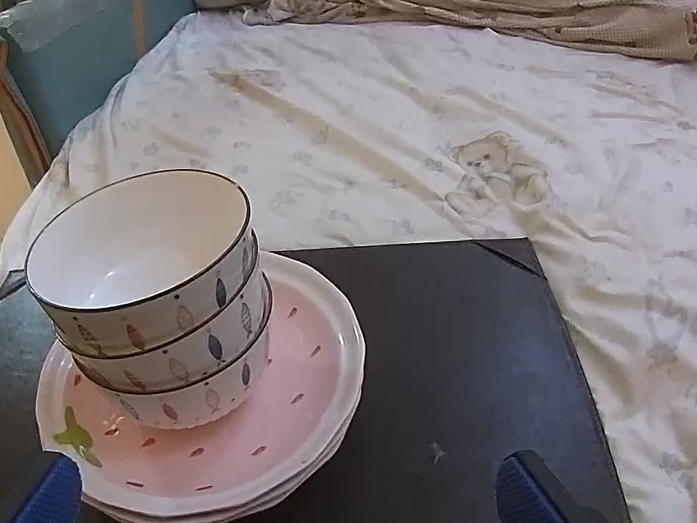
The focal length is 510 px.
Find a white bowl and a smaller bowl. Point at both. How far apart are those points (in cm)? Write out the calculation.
White bowl: pixel (136, 263), depth ≈ 25.1 cm
Smaller bowl: pixel (195, 355), depth ≈ 22.0 cm
Difference in the image plane ≈ 5.7 cm
Depth difference = 25.1 - 22.0 = 3.1 cm
Distance = √(difference in the image plane² + depth difference²) = √(5.7² + 3.1²) = 6.5 cm
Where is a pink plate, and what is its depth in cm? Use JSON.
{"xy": [227, 463], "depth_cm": 26.2}
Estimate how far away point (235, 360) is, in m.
0.238
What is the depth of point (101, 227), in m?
0.256
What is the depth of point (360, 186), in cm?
48.2
